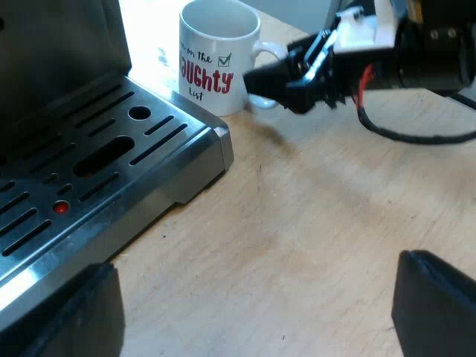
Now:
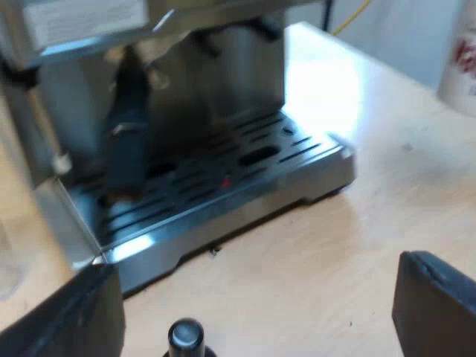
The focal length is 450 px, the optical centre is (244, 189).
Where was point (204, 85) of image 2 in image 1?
[0, 66]
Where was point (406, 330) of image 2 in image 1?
on the gripper
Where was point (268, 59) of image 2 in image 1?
[92, 14]
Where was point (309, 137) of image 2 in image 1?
[169, 118]
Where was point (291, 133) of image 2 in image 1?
[144, 115]
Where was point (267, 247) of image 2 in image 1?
[139, 278]
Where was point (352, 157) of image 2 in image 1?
[226, 136]
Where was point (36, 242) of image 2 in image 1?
out of view
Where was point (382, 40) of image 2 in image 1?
out of view
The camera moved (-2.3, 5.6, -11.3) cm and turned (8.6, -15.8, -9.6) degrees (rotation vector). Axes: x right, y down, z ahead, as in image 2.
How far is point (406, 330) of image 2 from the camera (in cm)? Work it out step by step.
Match in image 1: it moves with the camera, so can't triangulate
Depth by eye ≈ 11.4 cm
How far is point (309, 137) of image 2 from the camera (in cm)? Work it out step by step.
Match in image 1: (169, 118)
Lens distortion: small
With the camera's turn undone = (169, 118) rotated by (-8.6, 15.8, 9.6) degrees = (301, 185)
Shift in y = 185 − 137 = 48 px
Pixels from centre = 185 − 189 = -4 px
Depth = (focal length × move down − pixels from centre × move ahead) / shift = (450 × 5.6 − (-4) × (-11.3)) / 48 = (2520 − 45.2) / 48 = 2474.8 / 48 = 51.6 cm
